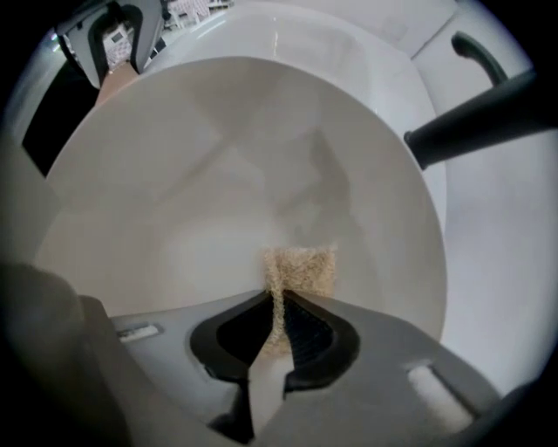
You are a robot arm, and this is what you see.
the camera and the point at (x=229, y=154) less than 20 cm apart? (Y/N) Y.
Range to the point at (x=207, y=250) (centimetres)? 10.9 cm.
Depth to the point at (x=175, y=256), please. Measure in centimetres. 10.1 cm.
